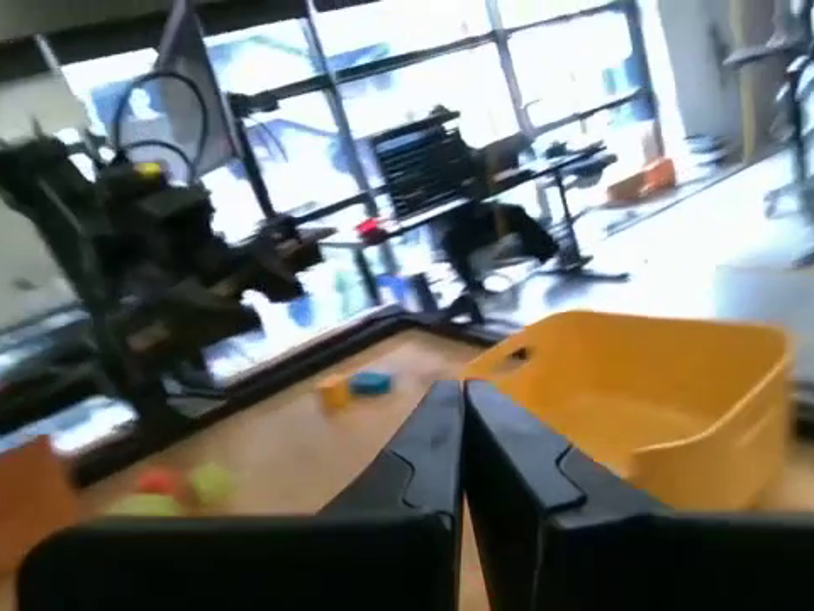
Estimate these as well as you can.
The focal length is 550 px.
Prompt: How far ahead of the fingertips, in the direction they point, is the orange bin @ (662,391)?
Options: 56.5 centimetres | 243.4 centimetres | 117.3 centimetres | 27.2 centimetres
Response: 27.2 centimetres

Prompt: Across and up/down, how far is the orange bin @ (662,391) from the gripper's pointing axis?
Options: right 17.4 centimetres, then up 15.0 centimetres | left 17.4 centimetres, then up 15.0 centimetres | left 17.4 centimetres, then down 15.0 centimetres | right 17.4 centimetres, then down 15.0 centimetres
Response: right 17.4 centimetres, then down 15.0 centimetres

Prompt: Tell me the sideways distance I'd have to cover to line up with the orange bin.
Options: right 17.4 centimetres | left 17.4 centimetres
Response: right 17.4 centimetres

